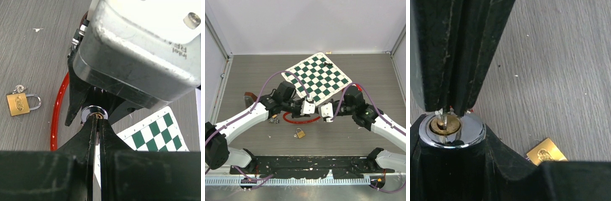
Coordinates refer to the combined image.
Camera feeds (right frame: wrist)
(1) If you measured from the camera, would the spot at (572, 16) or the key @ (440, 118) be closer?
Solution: The key @ (440, 118).
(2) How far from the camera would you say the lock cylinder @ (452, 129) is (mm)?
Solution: 89 mm.
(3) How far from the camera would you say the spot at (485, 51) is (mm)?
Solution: 60 mm.
